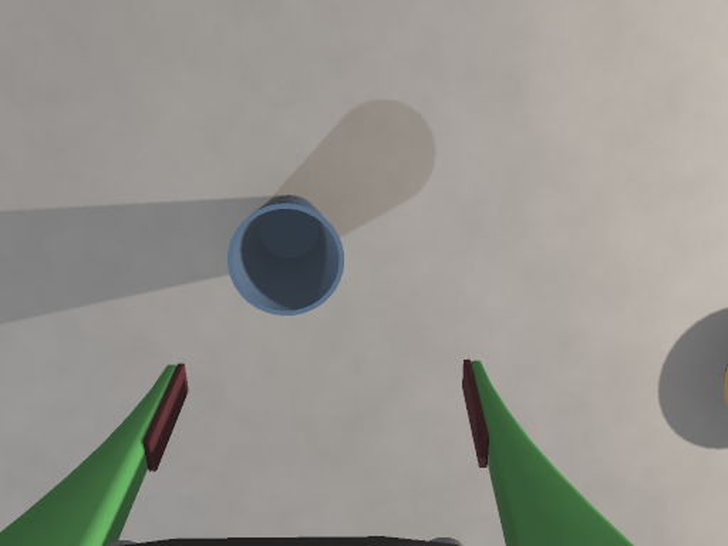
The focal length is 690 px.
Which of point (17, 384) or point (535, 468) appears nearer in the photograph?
point (535, 468)

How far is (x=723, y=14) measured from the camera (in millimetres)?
460

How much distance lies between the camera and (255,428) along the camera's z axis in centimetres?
51.5

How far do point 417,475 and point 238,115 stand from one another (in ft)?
0.990

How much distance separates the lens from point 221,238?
473mm

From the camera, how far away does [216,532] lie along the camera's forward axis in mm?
537

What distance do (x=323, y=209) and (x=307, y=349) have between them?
103 mm

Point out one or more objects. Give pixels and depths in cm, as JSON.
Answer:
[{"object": "cup", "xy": [286, 258], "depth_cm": 47.7}]

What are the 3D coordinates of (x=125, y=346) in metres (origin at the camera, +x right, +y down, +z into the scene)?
(-0.169, 0.052, 0.489)

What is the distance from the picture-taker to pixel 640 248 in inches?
19.73

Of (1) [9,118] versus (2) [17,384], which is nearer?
(1) [9,118]

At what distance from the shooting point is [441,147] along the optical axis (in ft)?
1.537

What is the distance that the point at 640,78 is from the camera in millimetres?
467

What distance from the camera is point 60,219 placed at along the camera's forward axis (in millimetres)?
460

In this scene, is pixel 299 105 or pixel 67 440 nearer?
pixel 299 105

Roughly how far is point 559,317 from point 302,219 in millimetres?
204

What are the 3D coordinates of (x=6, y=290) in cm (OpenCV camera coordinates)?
(-24.4, 1.2, 47.0)

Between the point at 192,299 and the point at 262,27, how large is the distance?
0.618 feet
